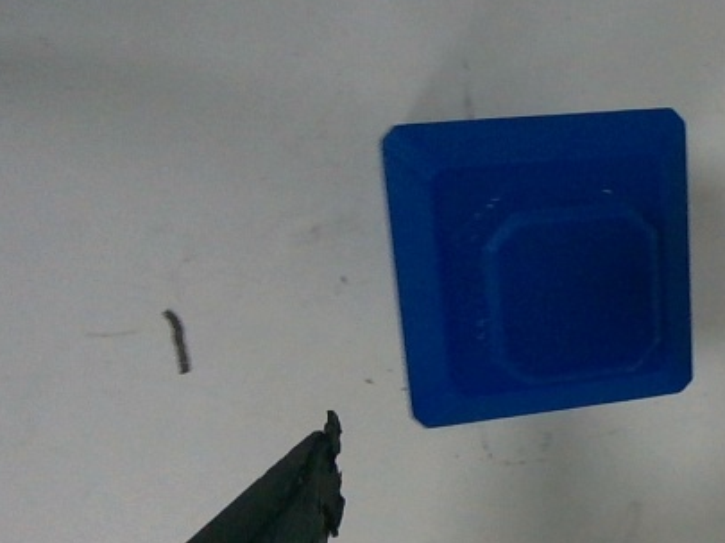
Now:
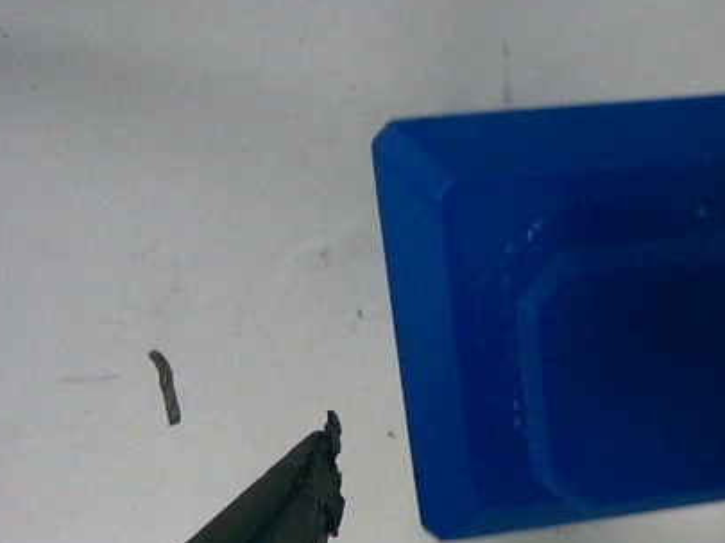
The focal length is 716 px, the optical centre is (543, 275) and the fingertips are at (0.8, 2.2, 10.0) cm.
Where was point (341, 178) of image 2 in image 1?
[328, 167]
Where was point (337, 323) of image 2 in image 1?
[324, 287]
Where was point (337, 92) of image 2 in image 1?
[327, 96]
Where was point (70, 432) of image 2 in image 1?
[95, 380]
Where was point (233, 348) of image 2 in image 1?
[237, 308]
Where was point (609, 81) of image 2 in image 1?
[549, 90]
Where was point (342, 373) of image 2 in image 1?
[329, 329]
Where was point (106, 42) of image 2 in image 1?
[129, 51]
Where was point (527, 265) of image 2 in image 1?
[488, 226]
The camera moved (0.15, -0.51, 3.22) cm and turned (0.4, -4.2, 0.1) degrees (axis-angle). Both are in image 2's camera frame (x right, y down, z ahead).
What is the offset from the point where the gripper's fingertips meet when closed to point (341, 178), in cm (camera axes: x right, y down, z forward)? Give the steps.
Match in image 1: (328, 167)
Lens distortion: small
Without the rotation = (328, 167) rotated by (-0.4, 4.2, -0.1) degrees = (384, 174)
Disparity in x = 384 - 341 = 43 px
Pixels from centre = 384 - 543 = -159 px
Depth = (focal length × move right - pixels from centre × move ahead) / disparity = (716 × 0.15 - (-159) × 3.22) / 43 = (107.4 - (-511.98)) / 43 = 619.38 / 43 = 14.4 cm
Right of the camera = (x - centre x) × depth / focal length = (341 - 543) × 14.4 / 716 = -4.1 cm
Down from the camera = (y - centre y) × depth / focal length = (178 - 275) × 14.4 / 716 = -2.0 cm
From the fingertips = (right, down, depth) - fingertips = (-4.1, -2.0, 14.4) - (0.8, 2.2, 10.0) = (-4.9, -4.2, 4.4) cm
Between the fingers? no
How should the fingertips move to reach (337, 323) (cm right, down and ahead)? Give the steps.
Match in image 1: (324, 287)
Lens distortion: small
Without the rotation = (324, 287) rotated by (-0.4, 4.2, -0.1) degrees = (380, 292)
Disparity in x = 380 - 337 = 43 px
Pixels from centre = 380 - 543 = -163 px
Depth = (focal length × move right - pixels from centre × move ahead) / disparity = (716 × 0.15 - (-163) × 3.22) / 43 = (107.4 - (-524.86)) / 43 = 632.26 / 43 = 14.7 cm
Right of the camera = (x - centre x) × depth / focal length = (337 - 543) × 14.7 / 716 = -4.2 cm
Down from the camera = (y - centre y) × depth / focal length = (323 - 275) × 14.7 / 716 = 1.0 cm
From the fingertips = (right, down, depth) - fingertips = (-4.2, 1.0, 14.7) - (0.8, 2.2, 10.0) = (-5.0, -1.2, 4.7) cm
Between the fingers? no
